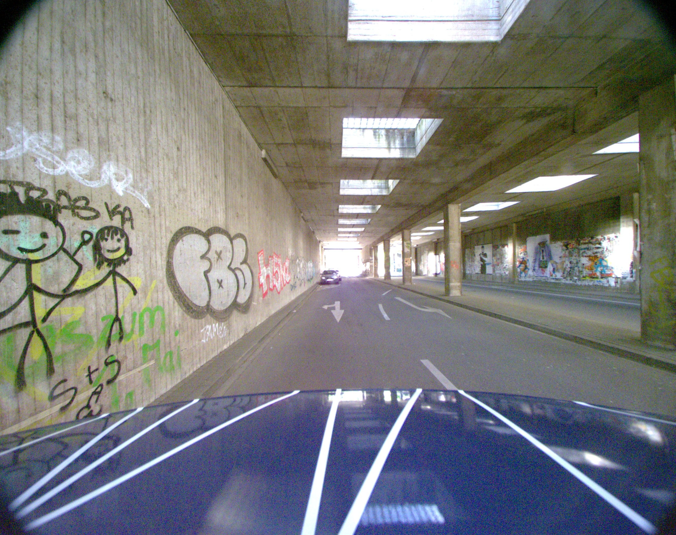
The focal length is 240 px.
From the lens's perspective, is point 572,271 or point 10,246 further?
point 572,271

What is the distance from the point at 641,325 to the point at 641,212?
1830 millimetres

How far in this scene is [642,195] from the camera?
381 centimetres

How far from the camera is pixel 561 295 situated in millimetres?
12120

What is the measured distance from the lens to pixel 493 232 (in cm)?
2028

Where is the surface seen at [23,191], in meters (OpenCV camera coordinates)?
(-2.18, -0.54, 1.64)

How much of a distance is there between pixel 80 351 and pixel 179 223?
1847mm

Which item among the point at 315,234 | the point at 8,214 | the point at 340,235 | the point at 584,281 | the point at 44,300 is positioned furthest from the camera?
the point at 340,235

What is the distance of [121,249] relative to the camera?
2360 millimetres

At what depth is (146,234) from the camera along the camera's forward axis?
2673 mm

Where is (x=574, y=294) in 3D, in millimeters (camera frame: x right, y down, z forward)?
(11992, 1221, 12116)

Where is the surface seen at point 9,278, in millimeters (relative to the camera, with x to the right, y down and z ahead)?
(-2142, 51, 1543)

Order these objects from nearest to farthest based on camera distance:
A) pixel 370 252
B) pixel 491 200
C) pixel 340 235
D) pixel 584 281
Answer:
pixel 491 200 < pixel 584 281 < pixel 340 235 < pixel 370 252

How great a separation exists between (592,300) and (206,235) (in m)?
14.9

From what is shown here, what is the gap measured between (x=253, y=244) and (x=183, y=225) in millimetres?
2831

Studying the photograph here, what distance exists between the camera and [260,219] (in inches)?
262

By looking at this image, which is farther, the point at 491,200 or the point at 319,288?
the point at 319,288

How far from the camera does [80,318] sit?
6.50ft

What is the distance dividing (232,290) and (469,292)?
44.4 ft

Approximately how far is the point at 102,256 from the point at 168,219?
3.32ft

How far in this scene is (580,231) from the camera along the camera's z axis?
1295 cm

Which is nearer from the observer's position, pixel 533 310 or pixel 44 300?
pixel 44 300

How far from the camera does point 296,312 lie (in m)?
9.28
